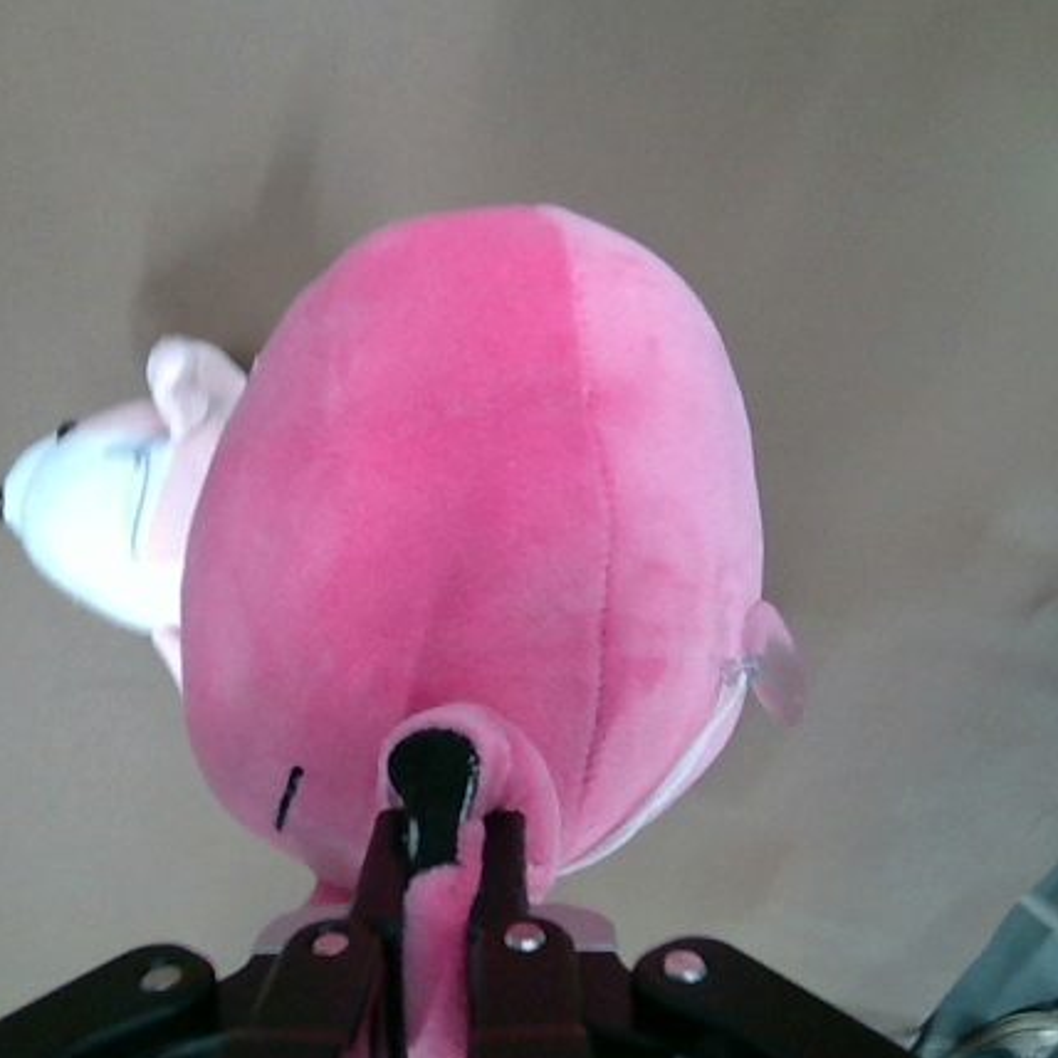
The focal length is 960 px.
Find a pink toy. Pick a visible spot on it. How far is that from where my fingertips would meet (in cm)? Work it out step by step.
Where the fingertips would meet: at (449, 861), depth ≈ 16.4 cm
Pink toy: at (465, 515), depth ≈ 17.4 cm
Forward = object depth − fingertip depth = 17.4 − 16.4 = 1.0 cm
Right of the fingertips ≈ 0.2 cm
Down from the fingertips ≈ -5.9 cm
Straight-line distance = √(forward² + right² + down²) = √(1.0² + 0.2² + (-5.9)²) = 6.0 cm
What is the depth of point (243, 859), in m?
0.696
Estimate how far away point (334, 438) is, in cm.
18.1
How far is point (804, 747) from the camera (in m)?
0.713
